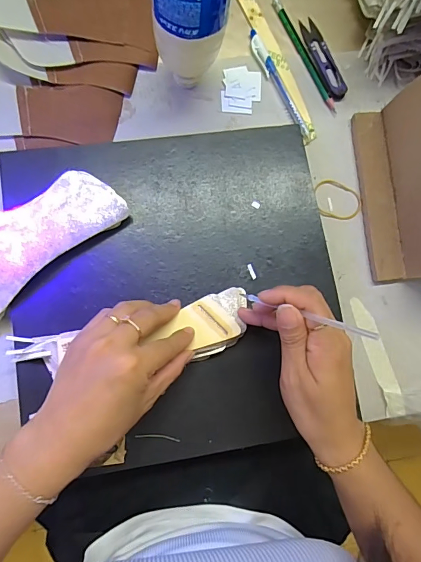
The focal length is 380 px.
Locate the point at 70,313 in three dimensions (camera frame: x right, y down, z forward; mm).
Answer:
(-130, 30, 351)

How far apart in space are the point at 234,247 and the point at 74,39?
0.271m

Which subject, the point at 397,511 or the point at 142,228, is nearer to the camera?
the point at 397,511

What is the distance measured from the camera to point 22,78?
0.375m

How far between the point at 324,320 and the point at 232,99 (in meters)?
0.270

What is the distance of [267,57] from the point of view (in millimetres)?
410

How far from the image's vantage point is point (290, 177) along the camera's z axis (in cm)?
38.3

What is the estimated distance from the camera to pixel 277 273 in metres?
0.369

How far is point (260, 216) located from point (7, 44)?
295mm

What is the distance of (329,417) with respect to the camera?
0.276 meters

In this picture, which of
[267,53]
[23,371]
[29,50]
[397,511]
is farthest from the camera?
[267,53]

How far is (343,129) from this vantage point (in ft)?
1.368

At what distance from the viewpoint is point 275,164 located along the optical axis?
0.383 m

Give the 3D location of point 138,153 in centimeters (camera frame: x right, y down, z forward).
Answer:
(-7.1, -12.6, 37.6)

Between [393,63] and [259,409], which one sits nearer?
[259,409]

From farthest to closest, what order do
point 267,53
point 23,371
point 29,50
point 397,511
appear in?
point 267,53 > point 29,50 > point 23,371 > point 397,511

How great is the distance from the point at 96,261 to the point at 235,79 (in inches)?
9.70

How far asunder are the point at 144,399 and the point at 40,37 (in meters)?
0.365

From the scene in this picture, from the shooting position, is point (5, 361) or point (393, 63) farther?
point (393, 63)

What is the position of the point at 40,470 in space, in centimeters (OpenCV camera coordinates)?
(-11.1, 12.3, 24.7)

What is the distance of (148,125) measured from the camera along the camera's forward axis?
0.400 meters

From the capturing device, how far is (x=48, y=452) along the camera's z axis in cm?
24.8

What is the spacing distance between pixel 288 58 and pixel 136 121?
0.597ft
